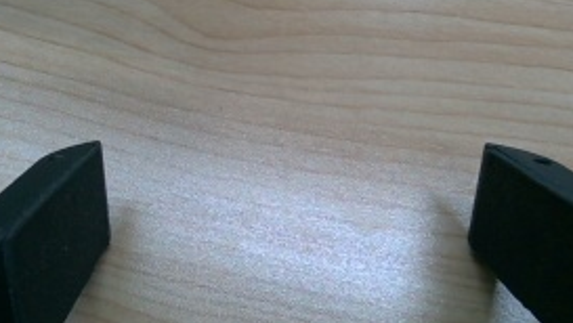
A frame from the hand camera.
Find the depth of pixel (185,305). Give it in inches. 4.9 inches.
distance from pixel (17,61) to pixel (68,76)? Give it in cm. 2.0 centimeters.
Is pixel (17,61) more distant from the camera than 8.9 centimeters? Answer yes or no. Yes.
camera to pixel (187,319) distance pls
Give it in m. 0.122 meters.
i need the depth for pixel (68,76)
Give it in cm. 15.1 centimeters.
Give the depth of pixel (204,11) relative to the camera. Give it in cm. 16.7 centimeters.
